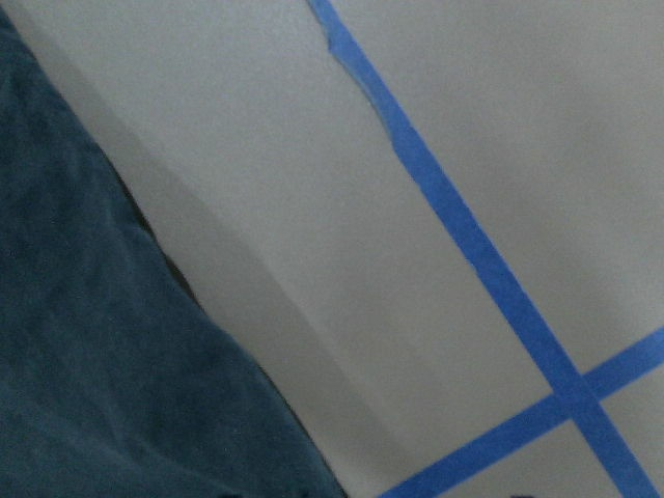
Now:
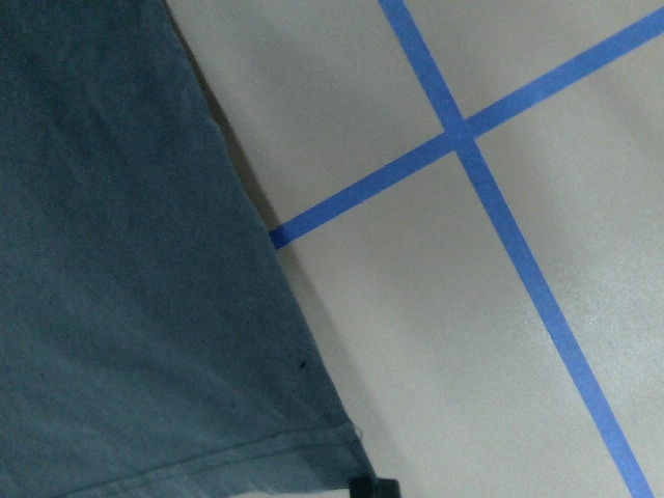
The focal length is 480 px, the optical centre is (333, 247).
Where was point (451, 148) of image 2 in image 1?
[566, 416]
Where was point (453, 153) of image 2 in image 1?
[570, 421]
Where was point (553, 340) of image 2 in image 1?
out of view
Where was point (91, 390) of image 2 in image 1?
out of view
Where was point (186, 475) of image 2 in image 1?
out of view
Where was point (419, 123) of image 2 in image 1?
[515, 381]
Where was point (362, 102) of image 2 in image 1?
[429, 353]
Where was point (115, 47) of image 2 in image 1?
[83, 295]
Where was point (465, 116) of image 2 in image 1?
[583, 371]
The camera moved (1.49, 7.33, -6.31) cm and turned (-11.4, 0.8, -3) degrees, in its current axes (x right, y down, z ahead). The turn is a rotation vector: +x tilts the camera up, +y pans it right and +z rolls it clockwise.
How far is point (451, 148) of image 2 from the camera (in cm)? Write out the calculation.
In image 1: (566, 416)
Lens distortion: small
With the camera's turn undone = (566, 416) rotated by (11.4, -0.8, 3) degrees = (540, 325)
Parallax in y = 325 − 148 = 177 px
Pixels from centre = 325 − 247 = 78 px
Depth = (focal length × move down − pixels from centre × move ahead) / parallax = (480 × 7.33 − 78 × (-6.31)) / 177 = (3518.4 − (-492.18)) / 177 = 4010.58 / 177 = 22.7 cm
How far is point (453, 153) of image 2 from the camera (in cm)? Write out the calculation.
In image 1: (570, 421)
Lens distortion: small
With the camera's turn undone = (570, 421) rotated by (11.4, -0.8, 3) degrees = (543, 329)
Parallax in y = 329 − 153 = 176 px
Pixels from centre = 329 − 247 = 82 px
Depth = (focal length × move down − pixels from centre × move ahead) / parallax = (480 × 7.33 − 82 × (-6.31)) / 176 = (3518.4 − (-517.42)) / 176 = 4035.82 / 176 = 22.9 cm
